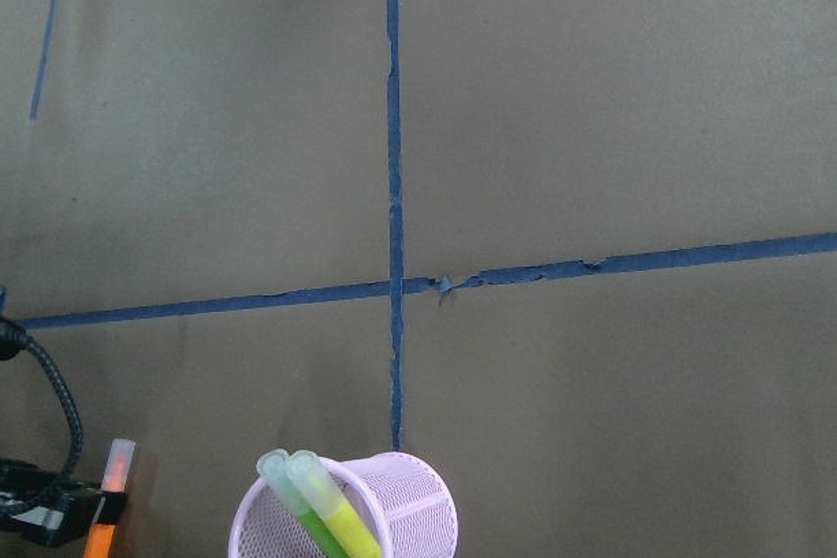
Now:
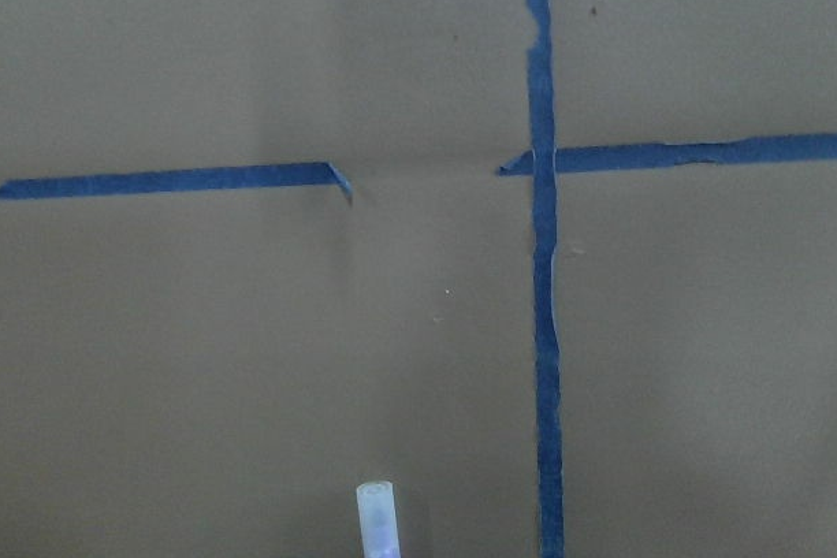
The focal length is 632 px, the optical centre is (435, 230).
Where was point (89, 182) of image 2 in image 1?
[690, 255]
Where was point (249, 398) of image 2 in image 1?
out of view
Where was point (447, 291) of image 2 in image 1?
out of view
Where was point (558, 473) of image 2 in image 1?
out of view
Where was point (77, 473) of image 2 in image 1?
[685, 523]
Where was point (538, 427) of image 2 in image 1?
out of view
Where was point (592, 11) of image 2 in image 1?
out of view
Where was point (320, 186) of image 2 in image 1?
out of view
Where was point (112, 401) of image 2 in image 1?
[724, 448]
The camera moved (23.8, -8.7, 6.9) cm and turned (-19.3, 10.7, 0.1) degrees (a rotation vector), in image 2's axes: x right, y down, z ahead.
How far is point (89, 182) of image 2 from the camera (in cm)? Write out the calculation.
In image 1: (690, 255)
Lens distortion: small
Without the rotation = (690, 255) rotated by (19.3, -10.7, -0.1) degrees = (568, 40)
Disparity in x = 568 - 89 = 479 px
Pixels from centre = 568 - 435 = 133 px
Depth = (focal length * move right - pixels from centre * move ahead) / disparity = (632 * 23.8 - 133 * 6.9) / 479 = (15041.6 - 917.7) / 479 = 14123.9 / 479 = 29.5 cm
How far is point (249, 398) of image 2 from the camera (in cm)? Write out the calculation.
In image 1: out of view, so can't triangulate
Depth: about 28.6 cm
